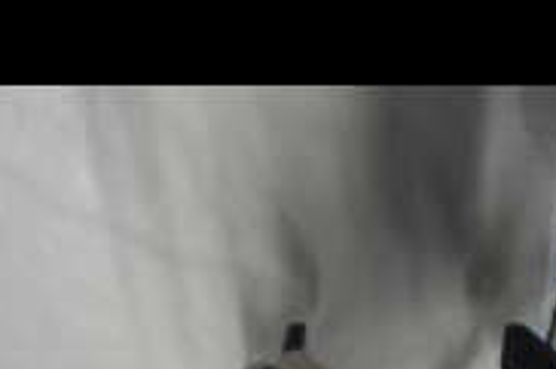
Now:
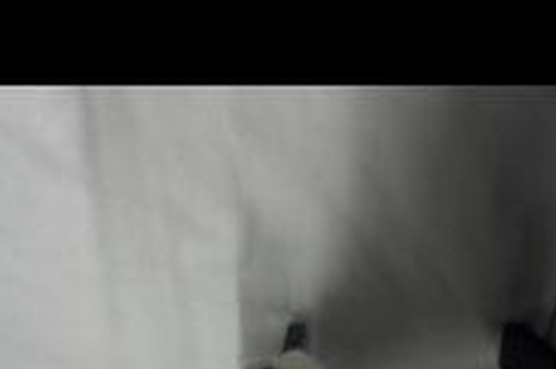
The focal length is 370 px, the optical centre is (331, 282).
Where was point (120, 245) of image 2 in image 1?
[209, 301]
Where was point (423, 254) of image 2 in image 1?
[452, 281]
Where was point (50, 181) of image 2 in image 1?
[147, 258]
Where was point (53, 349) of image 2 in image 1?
out of view
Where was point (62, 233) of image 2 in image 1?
[159, 297]
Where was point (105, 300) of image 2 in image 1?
[197, 346]
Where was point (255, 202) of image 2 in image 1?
[318, 257]
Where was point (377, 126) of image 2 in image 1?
[409, 192]
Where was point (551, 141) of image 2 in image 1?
[540, 190]
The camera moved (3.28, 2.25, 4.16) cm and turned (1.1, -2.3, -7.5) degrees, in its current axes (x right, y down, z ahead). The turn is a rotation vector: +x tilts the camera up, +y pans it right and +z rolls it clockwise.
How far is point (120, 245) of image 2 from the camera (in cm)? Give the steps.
Same point in image 1: (209, 301)
Lens distortion: small
With the camera's turn undone = (209, 301) rotated by (-1.1, 2.3, 7.5) degrees = (223, 293)
Parallax in x = 223 − 120 = 103 px
Pixels from centre = 223 − 331 = -108 px
Depth = (focal length × move right − pixels from centre × move ahead) / parallax = (370 × 3.28 − (-108) × 4.16) / 103 = (1213.6 − (-449.28)) / 103 = 1662.88 / 103 = 16.1 cm
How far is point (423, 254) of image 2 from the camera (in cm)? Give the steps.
Same point in image 1: (452, 281)
Lens distortion: small
With the camera's turn undone = (452, 281) rotated by (-1.1, 2.3, 7.5) degrees = (467, 305)
Parallax in y = 305 − 254 = 51 px
Pixels from centre = 305 − 282 = 23 px
Depth = (focal length × move down − pixels from centre × move ahead) / parallax = (370 × 2.25 − 23 × 4.16) / 51 = (832.5 − 95.68) / 51 = 736.82 / 51 = 14.4 cm
